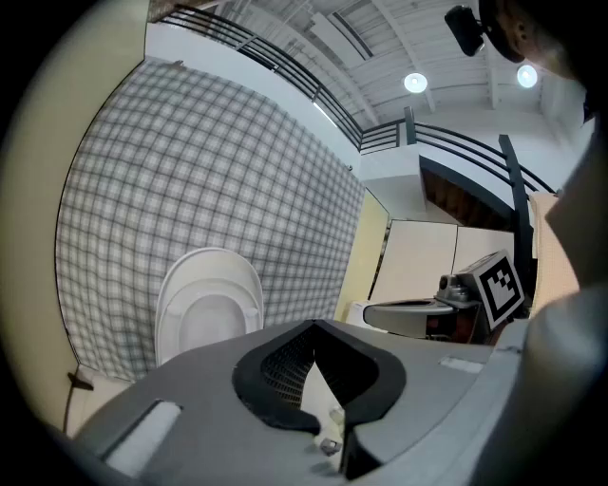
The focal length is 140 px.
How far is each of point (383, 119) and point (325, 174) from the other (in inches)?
147.32

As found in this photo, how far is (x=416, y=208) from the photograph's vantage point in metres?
2.447

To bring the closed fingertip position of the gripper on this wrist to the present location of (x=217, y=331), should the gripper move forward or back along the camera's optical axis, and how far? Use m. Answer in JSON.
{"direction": "forward", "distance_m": 0.308}

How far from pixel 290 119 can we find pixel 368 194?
3.324ft

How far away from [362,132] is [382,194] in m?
1.453

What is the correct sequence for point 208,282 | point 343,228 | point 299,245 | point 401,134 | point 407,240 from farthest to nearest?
point 401,134, point 407,240, point 343,228, point 299,245, point 208,282

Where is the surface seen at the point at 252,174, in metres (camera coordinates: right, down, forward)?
(-0.256, -0.334, 0.615)

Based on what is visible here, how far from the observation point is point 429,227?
58.83 inches

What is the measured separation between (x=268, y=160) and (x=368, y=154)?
2.436m

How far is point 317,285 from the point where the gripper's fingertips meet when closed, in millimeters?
970

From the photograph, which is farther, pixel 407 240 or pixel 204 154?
pixel 407 240

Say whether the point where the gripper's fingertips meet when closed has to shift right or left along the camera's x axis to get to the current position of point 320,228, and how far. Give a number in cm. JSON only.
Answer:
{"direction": "right", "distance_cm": 8.9}

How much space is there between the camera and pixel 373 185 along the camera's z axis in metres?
2.272

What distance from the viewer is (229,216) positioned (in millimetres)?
584

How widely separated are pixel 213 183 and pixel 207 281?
0.412 m

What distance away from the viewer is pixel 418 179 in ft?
5.672

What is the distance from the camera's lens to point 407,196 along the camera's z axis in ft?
7.236

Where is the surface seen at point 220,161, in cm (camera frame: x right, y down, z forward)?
(-37.2, -36.2, 52.1)

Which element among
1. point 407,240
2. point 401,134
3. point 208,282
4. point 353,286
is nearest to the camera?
point 208,282

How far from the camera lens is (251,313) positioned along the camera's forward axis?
44.5cm

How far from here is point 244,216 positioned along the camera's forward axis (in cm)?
62.8

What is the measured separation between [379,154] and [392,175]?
0.548 metres

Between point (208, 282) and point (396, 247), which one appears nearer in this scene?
point (208, 282)

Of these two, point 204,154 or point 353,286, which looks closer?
point 204,154

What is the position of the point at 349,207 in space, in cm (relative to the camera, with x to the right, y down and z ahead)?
(36.1, -31.7, 116.8)

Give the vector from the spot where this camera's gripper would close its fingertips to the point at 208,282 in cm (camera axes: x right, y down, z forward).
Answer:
(-29.5, 5.8, 25.8)

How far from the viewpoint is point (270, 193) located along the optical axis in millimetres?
690
